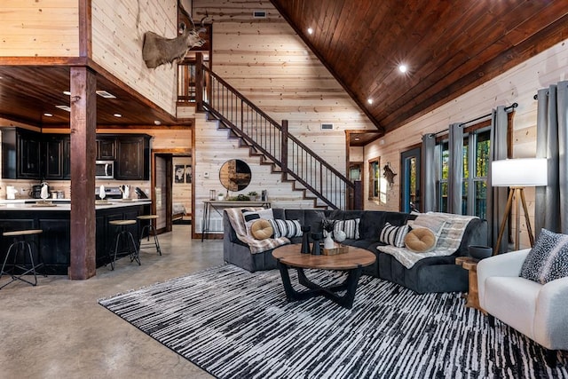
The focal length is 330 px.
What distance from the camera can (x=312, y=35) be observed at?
7.58 metres

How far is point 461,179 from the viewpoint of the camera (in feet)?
15.3

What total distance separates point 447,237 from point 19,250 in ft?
17.9

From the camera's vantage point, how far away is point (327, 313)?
3.01m

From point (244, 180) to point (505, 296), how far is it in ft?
19.0

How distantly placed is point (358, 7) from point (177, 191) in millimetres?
8519

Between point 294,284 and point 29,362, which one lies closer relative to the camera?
point 29,362

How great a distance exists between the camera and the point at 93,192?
13.6ft

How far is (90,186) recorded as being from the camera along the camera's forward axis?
13.4 ft

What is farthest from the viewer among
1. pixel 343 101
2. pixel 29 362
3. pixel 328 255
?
pixel 343 101

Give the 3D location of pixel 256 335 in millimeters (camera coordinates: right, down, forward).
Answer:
(-213, 1145, 2568)

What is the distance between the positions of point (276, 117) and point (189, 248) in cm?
387

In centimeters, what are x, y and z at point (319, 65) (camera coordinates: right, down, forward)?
(88, -311, 816)

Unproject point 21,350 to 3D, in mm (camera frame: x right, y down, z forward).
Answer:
(-1879, 1151, 2338)

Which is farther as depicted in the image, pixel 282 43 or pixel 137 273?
pixel 282 43

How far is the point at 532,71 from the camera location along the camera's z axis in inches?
134

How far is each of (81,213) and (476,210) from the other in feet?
17.0

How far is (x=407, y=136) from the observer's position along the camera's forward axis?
679cm

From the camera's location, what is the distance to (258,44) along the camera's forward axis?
8.16 m

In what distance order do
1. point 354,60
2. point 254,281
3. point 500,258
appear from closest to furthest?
point 500,258 → point 254,281 → point 354,60

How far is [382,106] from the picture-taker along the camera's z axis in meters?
7.14

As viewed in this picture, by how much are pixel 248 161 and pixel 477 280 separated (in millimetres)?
5345

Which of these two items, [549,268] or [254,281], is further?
[254,281]
